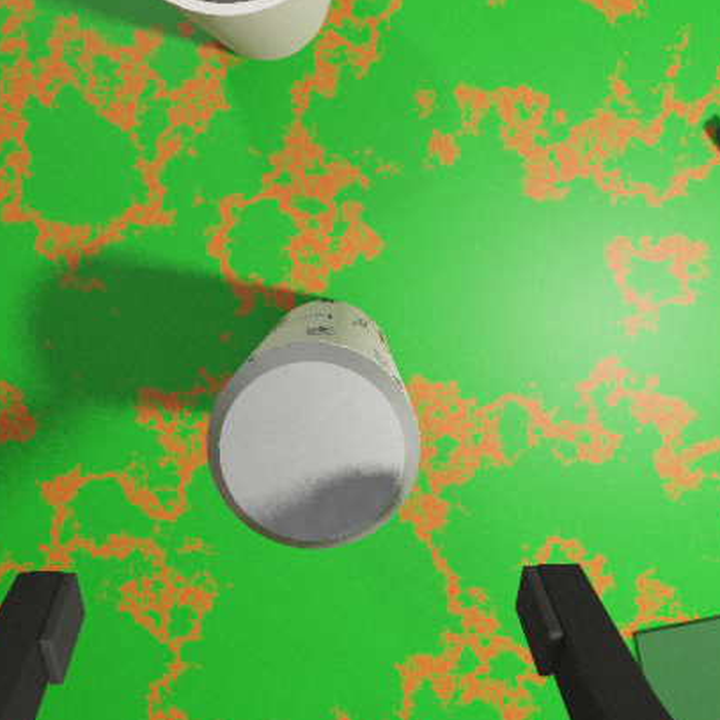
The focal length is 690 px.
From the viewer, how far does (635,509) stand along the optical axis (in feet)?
1.024

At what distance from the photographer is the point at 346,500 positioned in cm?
16.8

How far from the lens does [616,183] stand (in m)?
0.289

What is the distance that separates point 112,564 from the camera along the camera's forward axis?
312 mm

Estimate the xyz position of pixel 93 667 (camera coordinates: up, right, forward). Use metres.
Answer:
(-0.146, -0.127, 0.321)

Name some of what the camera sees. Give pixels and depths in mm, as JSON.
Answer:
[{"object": "tile", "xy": [712, 671], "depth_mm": 322}, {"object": "can", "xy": [316, 431], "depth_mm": 165}]

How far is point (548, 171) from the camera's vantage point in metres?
0.287

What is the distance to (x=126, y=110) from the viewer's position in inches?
10.99

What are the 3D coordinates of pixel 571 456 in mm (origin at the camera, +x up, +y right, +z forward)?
(-42, 91, 308)

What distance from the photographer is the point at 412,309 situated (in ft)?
0.969

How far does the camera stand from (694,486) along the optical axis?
311 millimetres

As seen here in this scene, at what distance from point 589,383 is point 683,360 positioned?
0.129 feet

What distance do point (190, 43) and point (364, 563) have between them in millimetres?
236

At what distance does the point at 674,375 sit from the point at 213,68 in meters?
0.231
